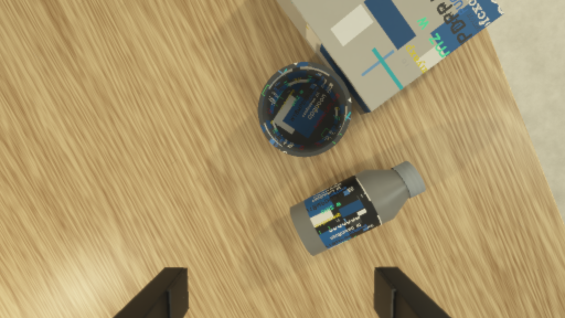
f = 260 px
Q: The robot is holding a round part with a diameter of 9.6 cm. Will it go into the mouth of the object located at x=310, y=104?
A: no
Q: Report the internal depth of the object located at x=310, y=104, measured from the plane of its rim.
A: approximately 4.3 cm
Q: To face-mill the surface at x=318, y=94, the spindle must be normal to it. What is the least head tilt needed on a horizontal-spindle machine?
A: approximately 89°
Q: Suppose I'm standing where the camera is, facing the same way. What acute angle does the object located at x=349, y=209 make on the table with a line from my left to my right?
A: approximately 29°
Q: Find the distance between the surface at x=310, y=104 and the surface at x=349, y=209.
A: approximately 10.4 cm
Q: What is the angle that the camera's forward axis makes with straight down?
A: approximately 8°
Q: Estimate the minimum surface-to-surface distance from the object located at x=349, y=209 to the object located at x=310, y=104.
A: approximately 3.3 cm
